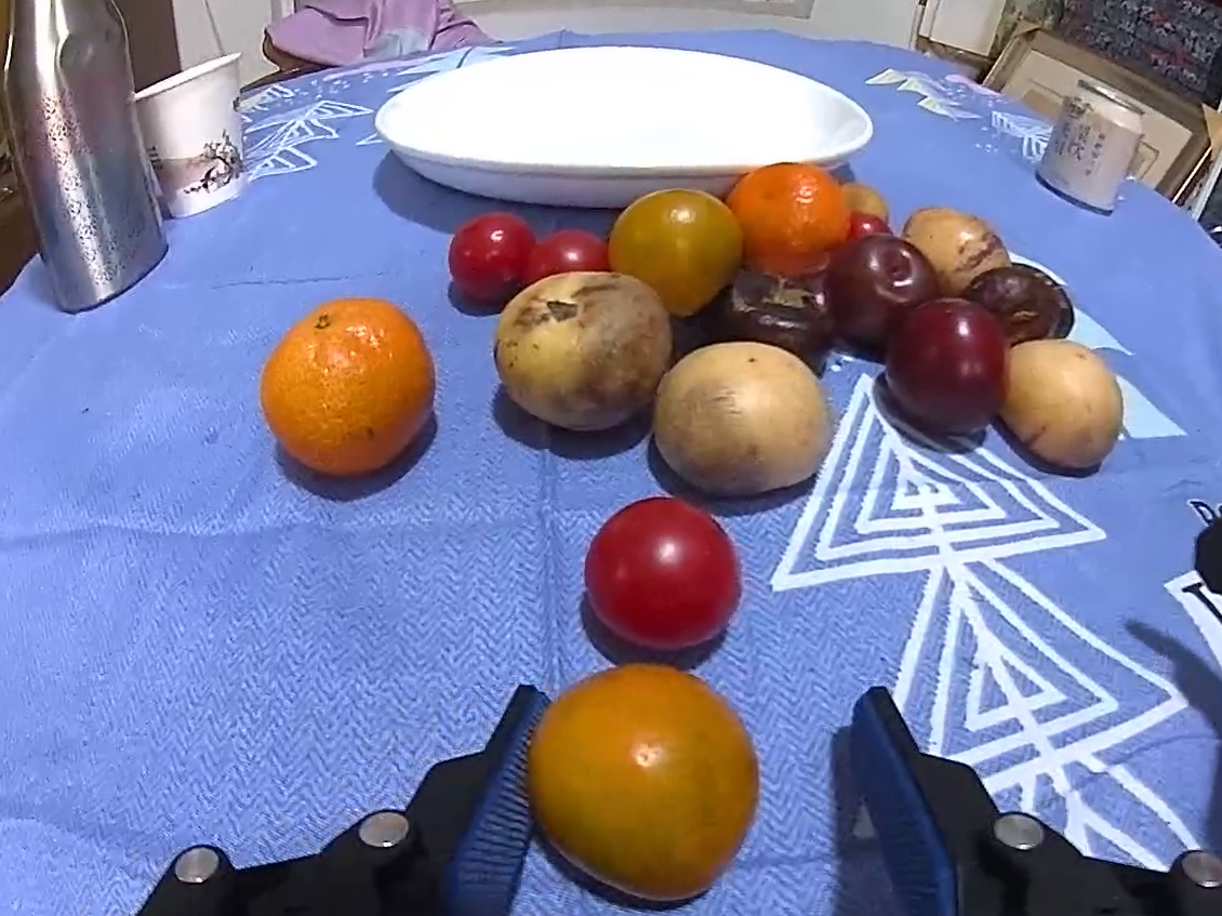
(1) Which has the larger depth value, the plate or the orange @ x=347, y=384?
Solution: The plate.
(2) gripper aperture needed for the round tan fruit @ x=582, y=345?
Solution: About 0.044 m.
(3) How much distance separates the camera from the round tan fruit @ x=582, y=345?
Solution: About 0.151 m.
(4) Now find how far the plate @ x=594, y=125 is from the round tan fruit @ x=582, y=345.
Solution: About 0.251 m.
